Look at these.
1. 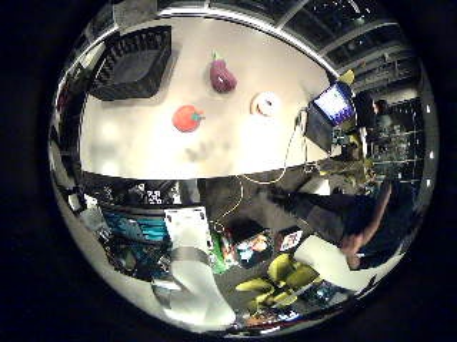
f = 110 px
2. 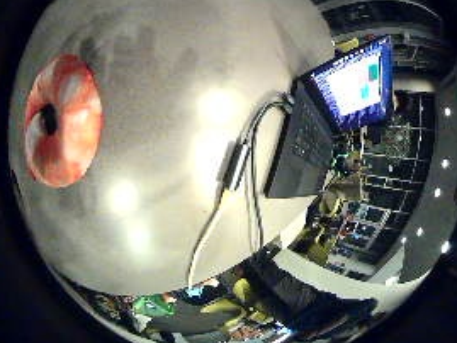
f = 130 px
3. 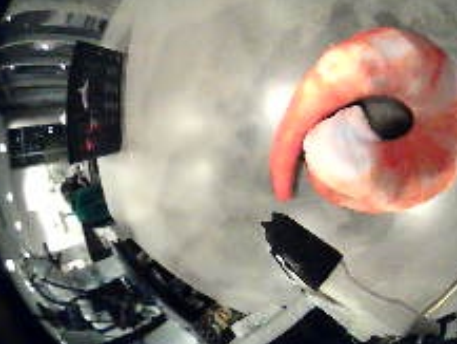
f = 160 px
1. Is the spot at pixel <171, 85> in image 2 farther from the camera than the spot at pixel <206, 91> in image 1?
Nope
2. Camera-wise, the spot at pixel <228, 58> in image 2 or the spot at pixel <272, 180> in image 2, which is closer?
spot at pixel <228, 58> in image 2
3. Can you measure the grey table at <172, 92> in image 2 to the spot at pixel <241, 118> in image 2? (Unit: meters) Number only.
0.096
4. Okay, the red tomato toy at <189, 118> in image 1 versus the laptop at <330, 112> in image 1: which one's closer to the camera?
red tomato toy
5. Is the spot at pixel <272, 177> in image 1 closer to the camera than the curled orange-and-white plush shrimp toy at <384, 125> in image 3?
Nope
